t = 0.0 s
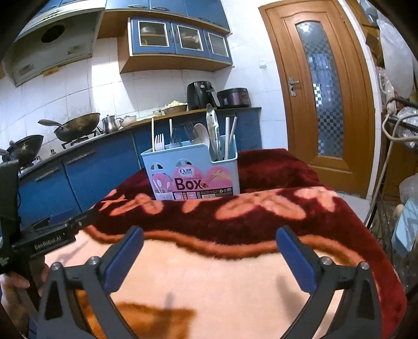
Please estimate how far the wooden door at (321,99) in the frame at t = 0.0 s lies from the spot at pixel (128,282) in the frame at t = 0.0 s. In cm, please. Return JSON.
{"result_cm": 156.1}
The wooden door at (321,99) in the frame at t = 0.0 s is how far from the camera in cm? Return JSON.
{"result_cm": 97.7}
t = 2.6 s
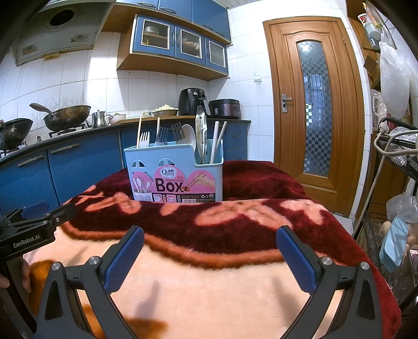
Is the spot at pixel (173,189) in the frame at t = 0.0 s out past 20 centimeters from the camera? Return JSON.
{"result": true}
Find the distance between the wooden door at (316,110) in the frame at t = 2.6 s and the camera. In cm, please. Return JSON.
{"result_cm": 105.1}
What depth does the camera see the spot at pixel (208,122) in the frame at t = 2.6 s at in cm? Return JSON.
{"result_cm": 109.8}
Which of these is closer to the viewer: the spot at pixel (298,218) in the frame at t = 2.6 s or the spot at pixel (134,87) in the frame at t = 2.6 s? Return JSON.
{"result": "spot at pixel (298,218) in the frame at t = 2.6 s"}
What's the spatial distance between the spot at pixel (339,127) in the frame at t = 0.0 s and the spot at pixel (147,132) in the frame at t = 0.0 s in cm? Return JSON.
{"result_cm": 144.0}
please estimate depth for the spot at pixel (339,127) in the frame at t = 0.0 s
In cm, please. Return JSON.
{"result_cm": 96.5}
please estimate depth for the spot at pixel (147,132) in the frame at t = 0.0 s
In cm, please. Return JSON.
{"result_cm": 76.1}
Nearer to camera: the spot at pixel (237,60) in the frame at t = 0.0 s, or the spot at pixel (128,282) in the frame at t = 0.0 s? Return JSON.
{"result": "spot at pixel (128,282) in the frame at t = 0.0 s"}
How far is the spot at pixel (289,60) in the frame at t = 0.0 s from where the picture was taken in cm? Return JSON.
{"result_cm": 98.9}
